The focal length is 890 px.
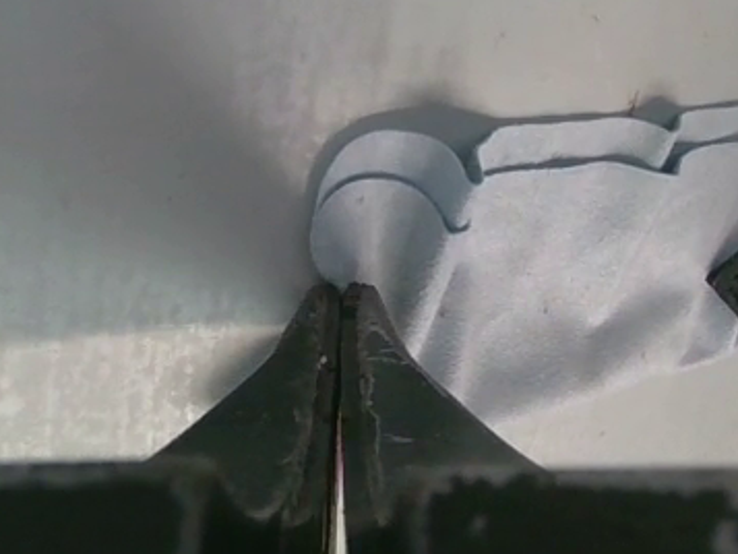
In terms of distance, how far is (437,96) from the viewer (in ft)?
0.447

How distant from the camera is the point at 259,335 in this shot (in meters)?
0.151

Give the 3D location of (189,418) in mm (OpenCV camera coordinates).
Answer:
(-31, 24, 156)

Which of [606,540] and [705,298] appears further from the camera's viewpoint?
[705,298]

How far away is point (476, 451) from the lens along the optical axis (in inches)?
3.26

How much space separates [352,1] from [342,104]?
0.016 meters

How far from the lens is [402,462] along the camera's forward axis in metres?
0.078

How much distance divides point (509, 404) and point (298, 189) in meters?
0.079

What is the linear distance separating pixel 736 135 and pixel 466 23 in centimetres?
7.5

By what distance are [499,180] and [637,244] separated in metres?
0.043

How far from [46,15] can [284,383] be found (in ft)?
0.170

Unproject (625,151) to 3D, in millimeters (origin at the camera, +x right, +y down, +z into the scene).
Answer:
(47, -23, 162)

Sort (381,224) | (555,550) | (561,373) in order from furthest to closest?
(561,373)
(381,224)
(555,550)

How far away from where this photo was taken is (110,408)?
0.147 m

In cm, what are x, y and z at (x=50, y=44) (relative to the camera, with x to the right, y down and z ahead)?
(-3.9, -2.8, 10.5)

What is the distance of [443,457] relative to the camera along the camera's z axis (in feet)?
0.265

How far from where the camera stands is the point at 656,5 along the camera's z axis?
145 millimetres

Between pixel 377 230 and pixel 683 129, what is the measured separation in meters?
0.065

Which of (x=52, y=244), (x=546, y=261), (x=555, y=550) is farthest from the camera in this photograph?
(x=546, y=261)

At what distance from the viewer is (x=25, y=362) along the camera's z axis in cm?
13.3

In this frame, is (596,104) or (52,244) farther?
(596,104)

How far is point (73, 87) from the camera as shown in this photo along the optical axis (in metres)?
0.109

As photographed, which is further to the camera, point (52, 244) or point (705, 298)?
point (705, 298)
